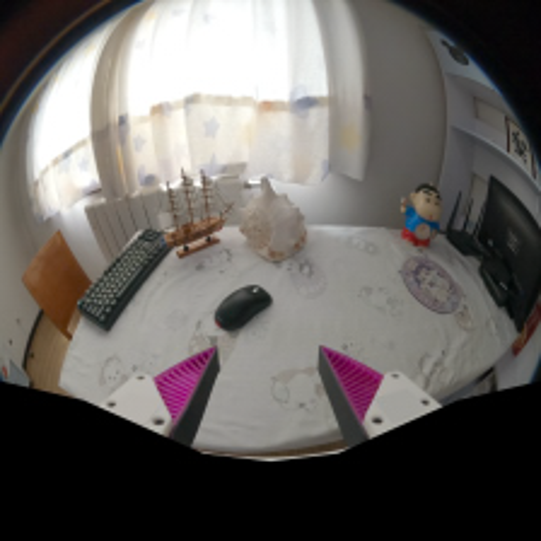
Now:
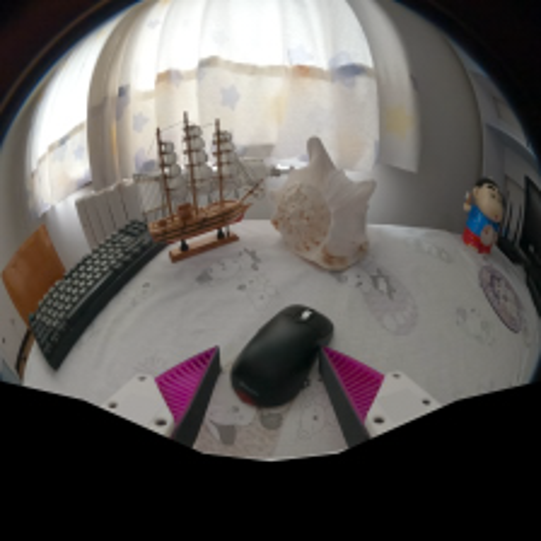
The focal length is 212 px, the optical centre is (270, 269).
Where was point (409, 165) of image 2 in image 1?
[356, 174]
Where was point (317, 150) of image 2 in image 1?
[265, 186]
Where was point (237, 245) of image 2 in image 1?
[219, 245]
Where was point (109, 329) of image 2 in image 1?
[145, 300]
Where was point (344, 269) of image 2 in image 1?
[282, 260]
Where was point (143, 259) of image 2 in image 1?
[161, 257]
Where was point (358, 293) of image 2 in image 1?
[287, 274]
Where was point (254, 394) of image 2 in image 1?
[225, 320]
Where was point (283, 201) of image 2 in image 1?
[246, 218]
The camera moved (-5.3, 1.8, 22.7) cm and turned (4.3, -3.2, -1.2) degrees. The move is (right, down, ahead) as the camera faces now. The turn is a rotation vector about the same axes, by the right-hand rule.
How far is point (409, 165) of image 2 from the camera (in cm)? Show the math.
Same point in image 1: (356, 174)
Lens distortion: too large to triangulate
Depth by eye ≈ 48.6 cm
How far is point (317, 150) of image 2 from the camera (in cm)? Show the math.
Same point in image 1: (265, 186)
Lens distortion: too large to triangulate
Depth by eye ≈ 28.9 cm
